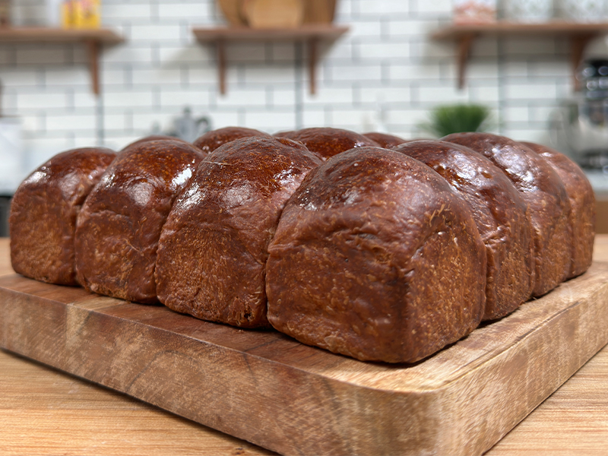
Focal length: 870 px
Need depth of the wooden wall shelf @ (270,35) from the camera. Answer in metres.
3.35 m
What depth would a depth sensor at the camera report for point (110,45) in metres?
3.56 m
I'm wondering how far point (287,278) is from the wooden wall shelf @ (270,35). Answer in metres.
1.94 m
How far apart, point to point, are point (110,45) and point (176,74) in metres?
0.29 m
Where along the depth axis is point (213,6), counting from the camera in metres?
3.53 m
